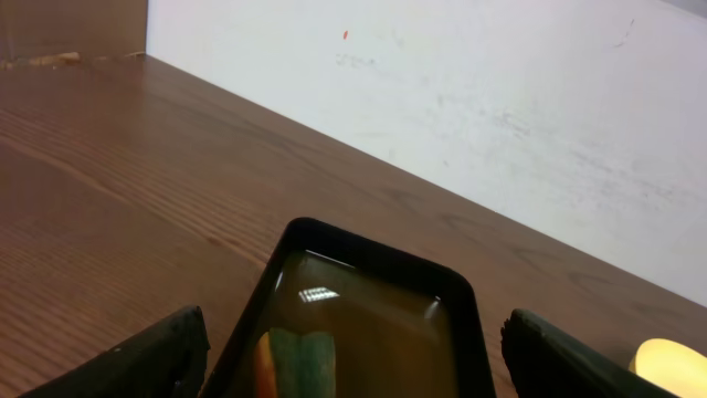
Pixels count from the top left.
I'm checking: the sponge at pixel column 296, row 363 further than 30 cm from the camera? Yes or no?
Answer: no
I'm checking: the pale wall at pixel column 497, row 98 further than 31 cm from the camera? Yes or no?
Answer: yes
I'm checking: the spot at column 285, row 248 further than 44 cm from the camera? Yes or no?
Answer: no
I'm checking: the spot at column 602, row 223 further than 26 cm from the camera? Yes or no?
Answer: yes
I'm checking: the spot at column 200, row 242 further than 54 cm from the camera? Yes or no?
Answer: no
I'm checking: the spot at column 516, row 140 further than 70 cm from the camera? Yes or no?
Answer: no
